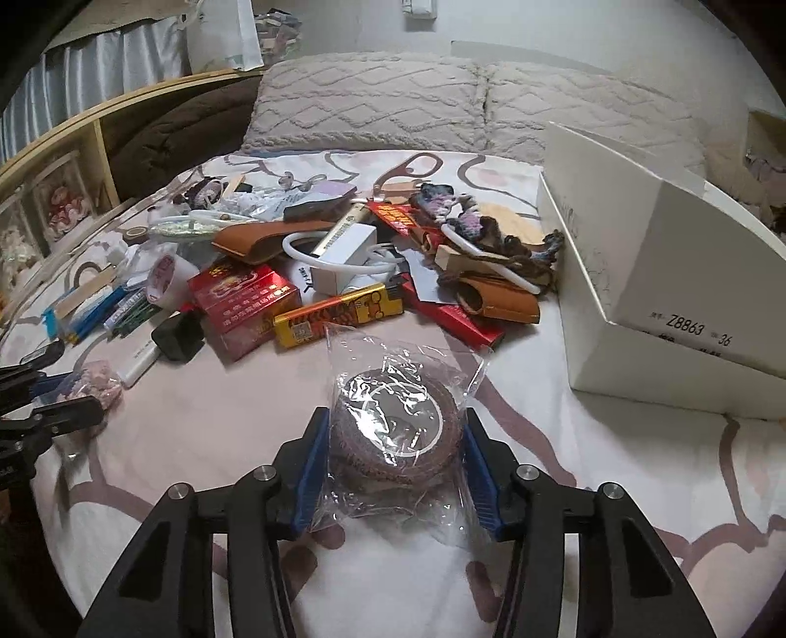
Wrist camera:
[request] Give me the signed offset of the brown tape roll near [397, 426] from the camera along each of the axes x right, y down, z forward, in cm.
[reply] (0.0, 2.8, 9.5)
